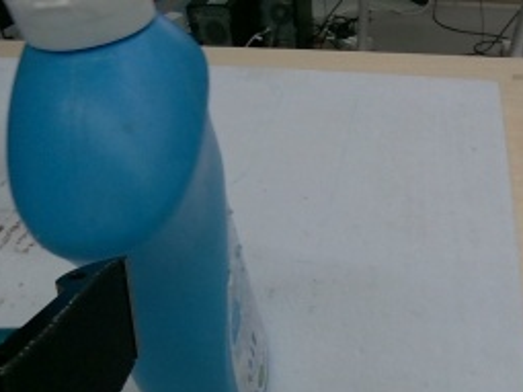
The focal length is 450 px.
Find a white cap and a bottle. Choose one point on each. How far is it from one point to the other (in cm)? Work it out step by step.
White cap: pixel (62, 25), depth ≈ 9.8 cm
Bottle: pixel (113, 159), depth ≈ 10.1 cm
Difference in the image plane ≈ 3.1 cm
Depth difference = 10.1 − 9.8 = 0.3 cm
Total distance = √(difference in the image plane² + depth difference²) = √(3.1² + 0.3²) = 3.1 cm
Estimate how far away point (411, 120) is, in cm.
38.5
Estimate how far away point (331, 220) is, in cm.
30.9
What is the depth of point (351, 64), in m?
0.495
